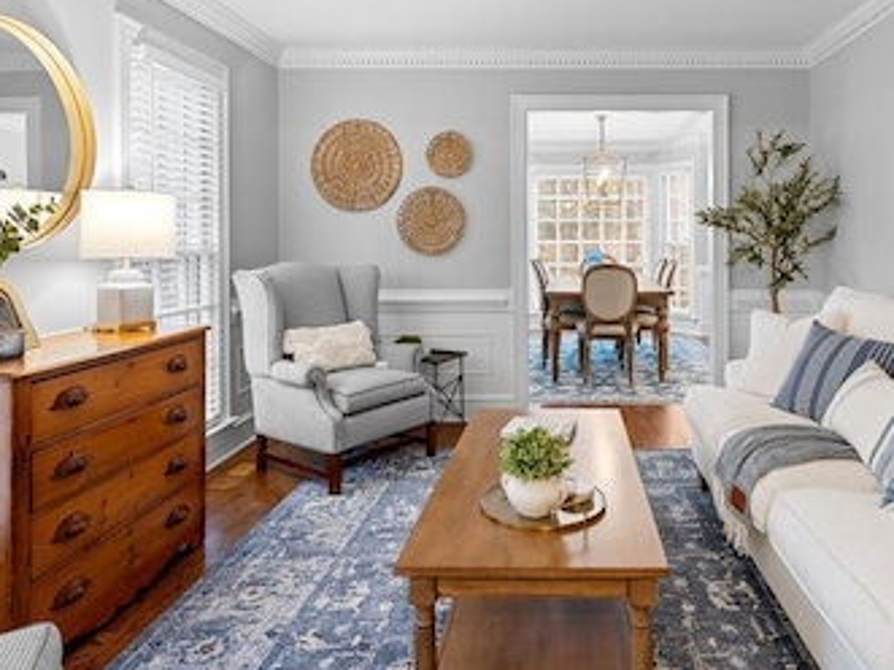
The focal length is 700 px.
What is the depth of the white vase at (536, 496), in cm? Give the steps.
Edge pixels: (502, 491), (565, 491)
Physical span: about 18.2 cm
Span in the image = 565 - 502 = 63 px
Distance = focal length * physical span / span in the image = 700 * 18.2 / 63 = 202.2 cm
